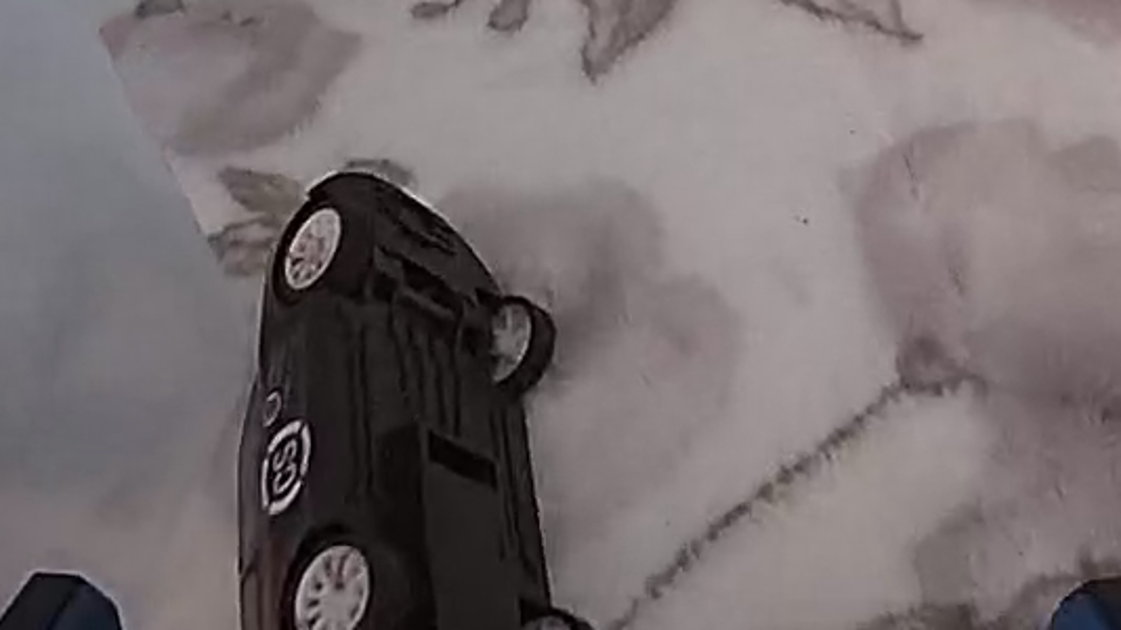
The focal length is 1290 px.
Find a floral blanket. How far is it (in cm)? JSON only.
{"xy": [1109, 481], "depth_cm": 13.1}
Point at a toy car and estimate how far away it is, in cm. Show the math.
Location: (406, 492)
Edges: (238, 481), (534, 481)
Size in pixels = 534 - 238 = 296 px
Actual size ~ 3.3 cm
Distance from the camera = focal length * actual size / size in pixels = 1290 * 3.3 / 296 = 14.4 cm
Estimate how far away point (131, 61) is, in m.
0.209
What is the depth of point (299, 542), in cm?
12.7
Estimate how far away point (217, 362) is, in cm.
16.6
